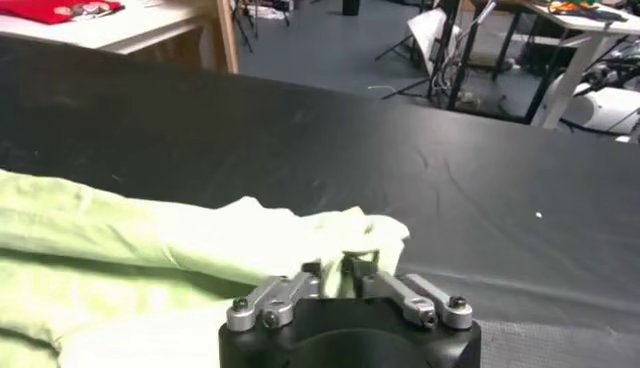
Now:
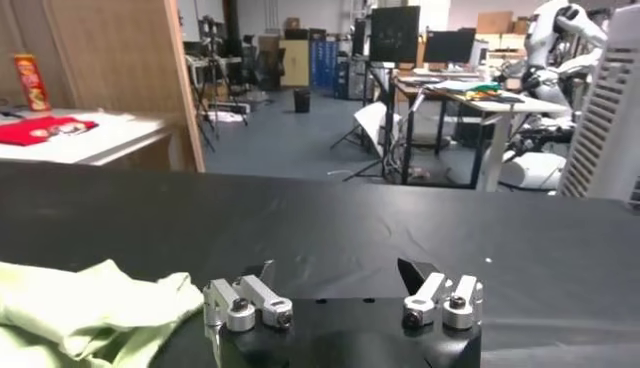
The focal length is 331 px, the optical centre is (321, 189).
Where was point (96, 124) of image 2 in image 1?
[122, 6]
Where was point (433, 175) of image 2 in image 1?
[484, 102]
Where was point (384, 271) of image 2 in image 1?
[411, 210]
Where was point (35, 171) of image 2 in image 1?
[55, 54]
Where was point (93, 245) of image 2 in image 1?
[103, 142]
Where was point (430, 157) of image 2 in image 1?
[486, 81]
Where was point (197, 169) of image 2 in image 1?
[228, 69]
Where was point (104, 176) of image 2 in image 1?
[123, 67]
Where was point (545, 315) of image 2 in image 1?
[596, 290]
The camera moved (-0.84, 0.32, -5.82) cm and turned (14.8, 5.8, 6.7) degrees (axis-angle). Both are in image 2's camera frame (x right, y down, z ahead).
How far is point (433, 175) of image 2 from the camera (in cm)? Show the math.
Match in image 1: (484, 102)
Lens distortion: small
With the camera's turn undone = (484, 102) rotated by (-14.8, -5.8, -6.7) degrees = (433, 176)
Disparity in y = 176 - 175 = 1 px, too small to triangulate
Depth by eye ~ 279.0 cm
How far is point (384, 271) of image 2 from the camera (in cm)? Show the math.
Match in image 1: (411, 210)
Lens distortion: small
With the camera's turn undone = (411, 210) rotated by (-14.8, -5.8, -6.7) degrees = (386, 288)
Disparity in y = 288 - 271 = 17 px
Pixels from centre = 288 - 189 = 99 px
Depth = (focal length * move down - pixels from centre * move ahead) / disparity = (331 * 0.32 - 99 * (-5.82)) / 17 = (105.92 - (-576.18)) / 17 = 682.1 / 17 = 40.1 cm
